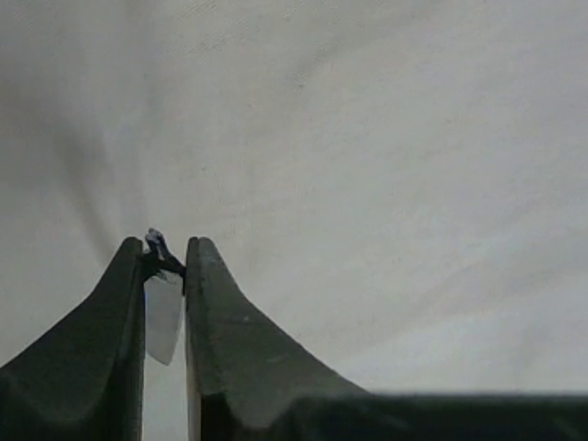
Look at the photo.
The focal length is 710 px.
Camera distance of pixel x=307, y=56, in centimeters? 16.6 cm
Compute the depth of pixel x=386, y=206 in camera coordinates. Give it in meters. 0.211 m
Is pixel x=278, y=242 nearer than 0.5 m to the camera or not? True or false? true
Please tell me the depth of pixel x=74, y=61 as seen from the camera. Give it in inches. 5.7 in
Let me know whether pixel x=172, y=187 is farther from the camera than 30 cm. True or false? false
